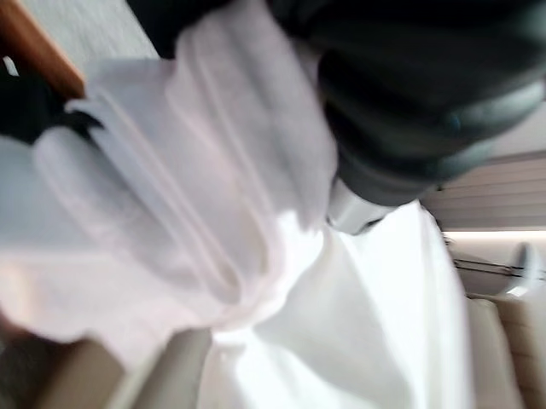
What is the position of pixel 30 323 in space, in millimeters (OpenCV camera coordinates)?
(-91, 38, 97)

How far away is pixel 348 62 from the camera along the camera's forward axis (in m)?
0.058

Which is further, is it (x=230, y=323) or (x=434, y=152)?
(x=230, y=323)

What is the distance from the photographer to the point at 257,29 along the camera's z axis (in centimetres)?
6.2

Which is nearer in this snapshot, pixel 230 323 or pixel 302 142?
pixel 302 142

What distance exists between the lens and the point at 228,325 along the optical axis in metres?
0.094

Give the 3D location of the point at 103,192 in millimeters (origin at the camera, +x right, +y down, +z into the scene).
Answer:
(-47, -7, 71)

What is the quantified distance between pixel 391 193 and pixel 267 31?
0.169 ft

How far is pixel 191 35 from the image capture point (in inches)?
2.66

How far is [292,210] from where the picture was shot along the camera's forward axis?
0.072m

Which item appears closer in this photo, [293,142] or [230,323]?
[293,142]

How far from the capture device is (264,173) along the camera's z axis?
0.069 metres

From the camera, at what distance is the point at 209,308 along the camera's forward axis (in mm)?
86

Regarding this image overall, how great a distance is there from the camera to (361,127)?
65 millimetres

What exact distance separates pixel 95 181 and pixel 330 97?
0.211ft

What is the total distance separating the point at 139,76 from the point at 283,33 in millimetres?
41

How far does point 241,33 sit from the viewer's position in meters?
0.063

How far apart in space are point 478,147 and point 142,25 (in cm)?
9.9

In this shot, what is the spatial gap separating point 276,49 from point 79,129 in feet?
0.178

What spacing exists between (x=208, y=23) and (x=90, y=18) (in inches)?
32.95

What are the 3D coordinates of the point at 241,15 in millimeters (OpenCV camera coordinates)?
(-9, -47, 62)
